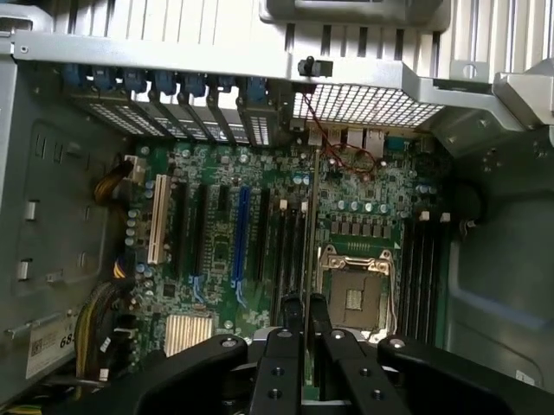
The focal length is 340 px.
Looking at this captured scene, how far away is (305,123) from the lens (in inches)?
12.38

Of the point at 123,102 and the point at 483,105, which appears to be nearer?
the point at 483,105

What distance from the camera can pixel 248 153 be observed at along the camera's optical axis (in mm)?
343

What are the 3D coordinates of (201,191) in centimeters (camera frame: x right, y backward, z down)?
(-7.4, -33.7, -2.0)

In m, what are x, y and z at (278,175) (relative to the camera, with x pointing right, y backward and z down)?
(0.002, -0.342, -0.036)

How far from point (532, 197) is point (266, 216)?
213 millimetres

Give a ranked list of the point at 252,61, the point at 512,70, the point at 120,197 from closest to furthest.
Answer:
1. the point at 252,61
2. the point at 120,197
3. the point at 512,70

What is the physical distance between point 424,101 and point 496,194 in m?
0.12

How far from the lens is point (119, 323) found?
0.33m

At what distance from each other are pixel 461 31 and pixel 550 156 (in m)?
0.23

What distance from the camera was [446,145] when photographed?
0.950ft

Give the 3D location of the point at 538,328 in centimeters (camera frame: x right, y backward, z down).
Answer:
(16.5, -21.2, 7.4)

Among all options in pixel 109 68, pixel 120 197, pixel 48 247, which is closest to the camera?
pixel 109 68

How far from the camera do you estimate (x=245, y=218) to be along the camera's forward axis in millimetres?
333

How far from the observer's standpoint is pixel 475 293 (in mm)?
293

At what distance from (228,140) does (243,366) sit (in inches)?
10.25

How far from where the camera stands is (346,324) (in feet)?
1.09

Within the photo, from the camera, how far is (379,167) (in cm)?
34.1

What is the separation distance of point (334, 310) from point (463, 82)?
0.22 metres

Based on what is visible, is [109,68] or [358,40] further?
[358,40]

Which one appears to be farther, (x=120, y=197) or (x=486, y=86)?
(x=120, y=197)

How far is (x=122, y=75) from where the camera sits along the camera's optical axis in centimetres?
22.0

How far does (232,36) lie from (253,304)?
285 mm
